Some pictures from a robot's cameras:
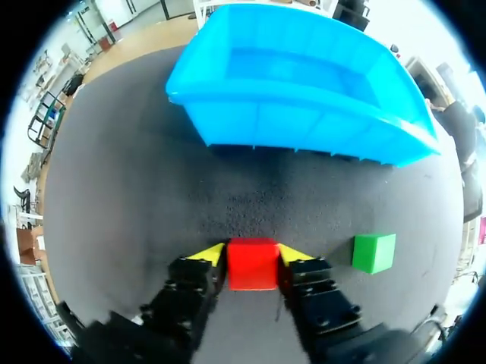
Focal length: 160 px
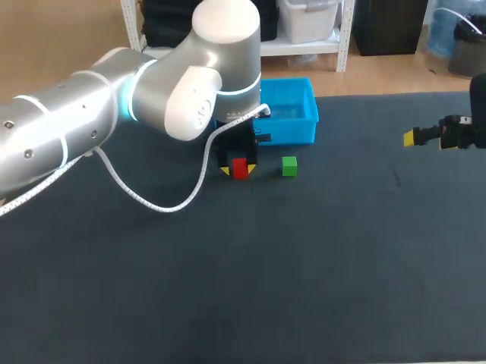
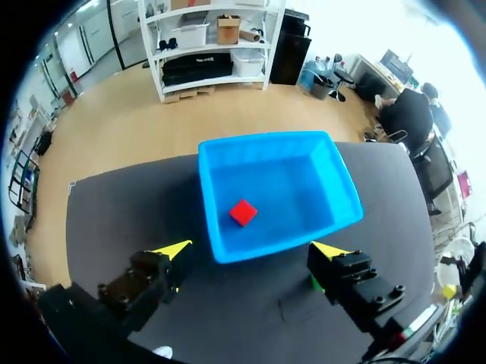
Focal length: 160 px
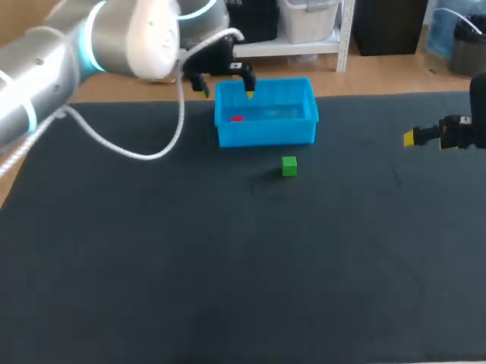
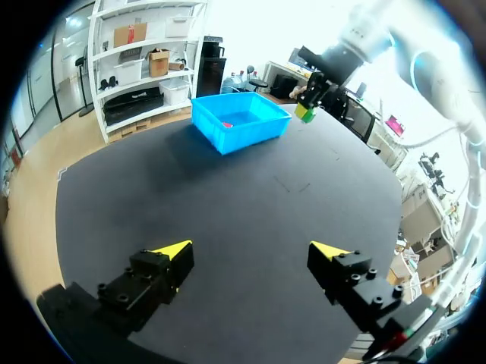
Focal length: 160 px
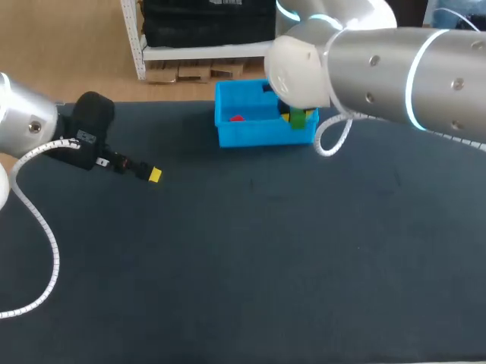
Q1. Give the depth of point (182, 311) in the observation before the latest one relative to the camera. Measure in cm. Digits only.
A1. 14.9

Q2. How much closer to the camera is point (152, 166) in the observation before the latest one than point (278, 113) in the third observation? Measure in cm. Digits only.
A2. 107.2

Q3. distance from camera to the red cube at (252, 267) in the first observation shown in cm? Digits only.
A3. 8.8

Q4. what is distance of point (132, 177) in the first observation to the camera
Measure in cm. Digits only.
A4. 11.9

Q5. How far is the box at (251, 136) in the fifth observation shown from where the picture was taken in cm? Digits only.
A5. 35.7

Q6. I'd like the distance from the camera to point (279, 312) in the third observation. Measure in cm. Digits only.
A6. 19.8

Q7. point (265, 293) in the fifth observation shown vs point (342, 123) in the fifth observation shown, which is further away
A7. point (342, 123) in the fifth observation shown

